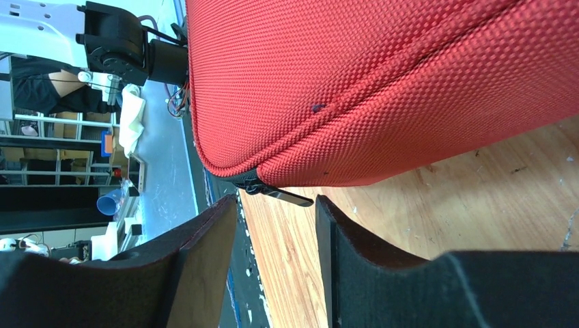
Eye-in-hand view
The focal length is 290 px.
Input: From where this photo was taken, how far away is the spot at pixel <194, 272>?
Output: 80mm.
Input: Which is farther away in this picture, the spot at pixel <147, 206> or the spot at pixel <412, 36>?
Output: The spot at pixel <147, 206>.
Input: Say whether the spot at pixel <319, 174> sits closer to the lens than the spot at pixel <395, 137> does.
Output: No.
